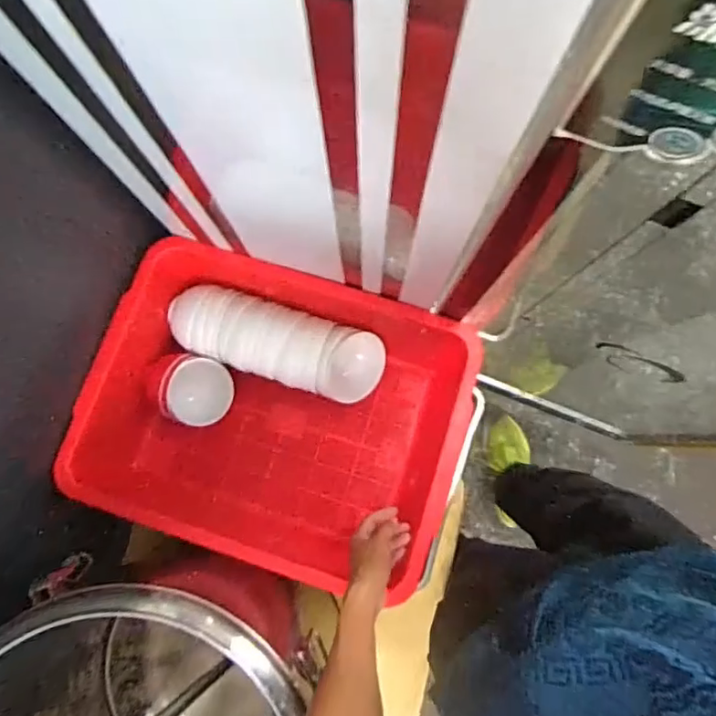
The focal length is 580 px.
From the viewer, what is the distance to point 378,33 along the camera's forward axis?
318mm

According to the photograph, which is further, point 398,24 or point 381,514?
point 381,514

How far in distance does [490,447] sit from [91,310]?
1013 mm

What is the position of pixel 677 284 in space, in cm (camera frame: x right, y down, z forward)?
(82.8, -19.1, 149.4)

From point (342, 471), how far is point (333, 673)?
0.411 metres

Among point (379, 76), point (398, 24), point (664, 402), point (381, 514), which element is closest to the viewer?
point (398, 24)

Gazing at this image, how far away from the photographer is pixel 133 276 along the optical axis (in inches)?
34.92

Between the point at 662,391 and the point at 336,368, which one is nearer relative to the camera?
the point at 336,368

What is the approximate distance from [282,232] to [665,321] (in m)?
1.174

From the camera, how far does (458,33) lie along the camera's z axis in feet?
0.991

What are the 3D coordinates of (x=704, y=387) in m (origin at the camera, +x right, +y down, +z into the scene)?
(0.910, 0.078, 1.514)

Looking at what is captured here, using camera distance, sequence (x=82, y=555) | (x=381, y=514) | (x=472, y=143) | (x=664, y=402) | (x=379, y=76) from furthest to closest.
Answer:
(x=664, y=402) > (x=381, y=514) > (x=82, y=555) > (x=472, y=143) > (x=379, y=76)

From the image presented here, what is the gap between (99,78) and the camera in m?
0.480

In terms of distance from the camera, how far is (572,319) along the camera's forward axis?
5.013 ft

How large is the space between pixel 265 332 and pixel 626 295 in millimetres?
1065

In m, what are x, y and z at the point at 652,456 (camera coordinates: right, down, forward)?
(0.741, 0.247, 1.451)

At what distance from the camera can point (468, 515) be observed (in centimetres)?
147.5

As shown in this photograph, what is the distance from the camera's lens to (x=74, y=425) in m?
0.841

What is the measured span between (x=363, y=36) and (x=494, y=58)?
0.074m

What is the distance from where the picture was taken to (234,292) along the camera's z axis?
93.3cm

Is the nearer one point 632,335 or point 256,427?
point 256,427

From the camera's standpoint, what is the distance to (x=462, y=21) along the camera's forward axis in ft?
0.963

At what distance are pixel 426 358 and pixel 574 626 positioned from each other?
0.549m
